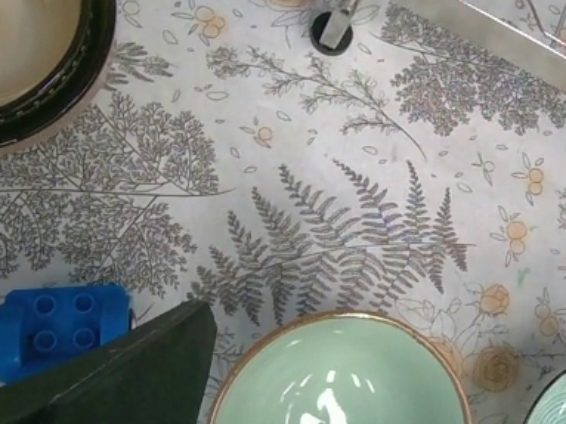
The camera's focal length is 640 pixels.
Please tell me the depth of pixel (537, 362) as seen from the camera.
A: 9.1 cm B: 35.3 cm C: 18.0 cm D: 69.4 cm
B
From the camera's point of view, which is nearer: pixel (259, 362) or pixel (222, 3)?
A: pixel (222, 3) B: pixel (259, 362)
B
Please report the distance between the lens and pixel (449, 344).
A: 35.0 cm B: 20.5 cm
A
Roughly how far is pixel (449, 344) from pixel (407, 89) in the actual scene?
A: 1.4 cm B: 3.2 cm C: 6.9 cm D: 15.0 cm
D
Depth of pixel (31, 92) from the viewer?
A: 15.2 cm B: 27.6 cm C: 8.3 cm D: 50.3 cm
B
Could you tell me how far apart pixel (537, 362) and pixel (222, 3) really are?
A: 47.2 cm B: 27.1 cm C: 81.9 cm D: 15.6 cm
B
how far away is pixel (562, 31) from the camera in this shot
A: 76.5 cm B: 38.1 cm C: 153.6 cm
B
